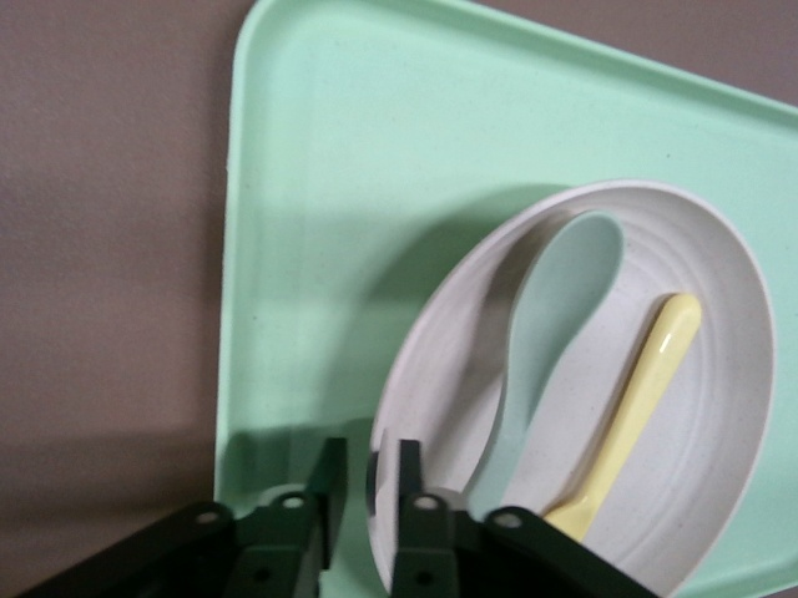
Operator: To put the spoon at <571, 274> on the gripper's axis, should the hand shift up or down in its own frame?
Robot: Move up.
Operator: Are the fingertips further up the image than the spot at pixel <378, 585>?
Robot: Yes.
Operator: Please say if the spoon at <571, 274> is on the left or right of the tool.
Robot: Right!
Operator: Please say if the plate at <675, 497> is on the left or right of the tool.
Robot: Right!
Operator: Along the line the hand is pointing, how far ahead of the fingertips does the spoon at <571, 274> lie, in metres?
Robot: Estimated 0.019 metres.
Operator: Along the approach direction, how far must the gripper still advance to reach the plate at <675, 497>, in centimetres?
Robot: About 6.5 centimetres, forward only.
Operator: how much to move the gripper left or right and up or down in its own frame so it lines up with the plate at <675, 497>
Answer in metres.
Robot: Shift 0.142 metres to the right and 0.037 metres down.
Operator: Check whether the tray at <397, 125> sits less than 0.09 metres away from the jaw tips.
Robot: no
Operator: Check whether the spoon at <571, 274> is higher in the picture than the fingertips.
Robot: Yes.
